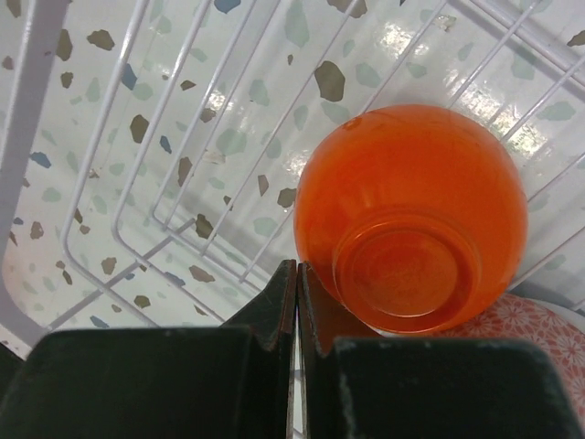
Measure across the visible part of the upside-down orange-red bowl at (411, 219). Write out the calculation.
Actual size ≈ 9.1 cm
Edge pixels: (294, 219), (526, 219)
Apparent size = 526 - 294 = 232 px
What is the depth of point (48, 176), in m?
0.27
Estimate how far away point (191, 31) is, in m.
0.20
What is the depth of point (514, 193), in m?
0.13
